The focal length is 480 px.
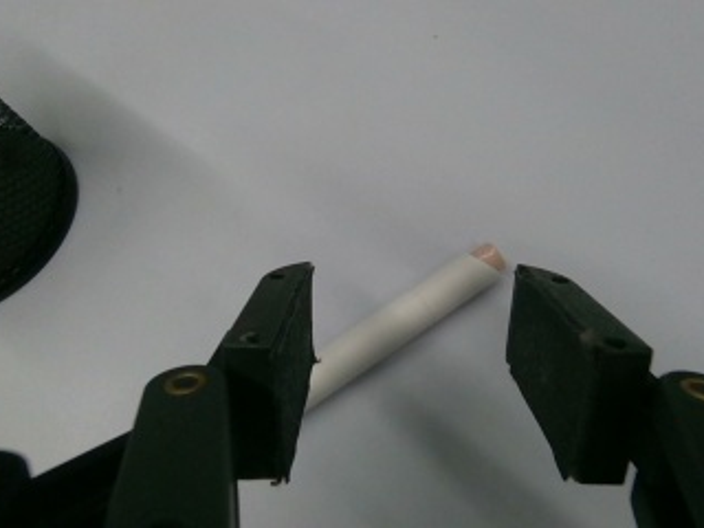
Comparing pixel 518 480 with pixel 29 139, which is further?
pixel 29 139

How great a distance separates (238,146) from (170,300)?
66 millimetres

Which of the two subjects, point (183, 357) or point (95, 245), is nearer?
point (183, 357)

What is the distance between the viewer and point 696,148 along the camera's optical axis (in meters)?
0.166

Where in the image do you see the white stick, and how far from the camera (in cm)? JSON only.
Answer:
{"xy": [405, 320], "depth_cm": 14.2}

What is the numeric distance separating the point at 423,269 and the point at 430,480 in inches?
2.53

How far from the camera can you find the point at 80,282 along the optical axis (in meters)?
0.173

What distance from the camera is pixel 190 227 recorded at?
0.177 metres

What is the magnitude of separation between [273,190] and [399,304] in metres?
0.069

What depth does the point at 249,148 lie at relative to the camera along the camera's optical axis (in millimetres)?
188

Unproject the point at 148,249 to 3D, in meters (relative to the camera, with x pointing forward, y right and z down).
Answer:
(0.175, -0.074, -0.005)

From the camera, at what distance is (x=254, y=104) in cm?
19.8

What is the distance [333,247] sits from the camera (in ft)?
0.546

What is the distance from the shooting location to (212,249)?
0.172 metres

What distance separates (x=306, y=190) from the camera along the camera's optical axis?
177mm

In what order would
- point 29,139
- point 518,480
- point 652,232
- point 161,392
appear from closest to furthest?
point 161,392 → point 518,480 → point 652,232 → point 29,139

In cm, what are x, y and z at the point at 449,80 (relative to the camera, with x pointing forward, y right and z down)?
(19.1, 3.9, -7.4)

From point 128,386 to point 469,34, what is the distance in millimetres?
188
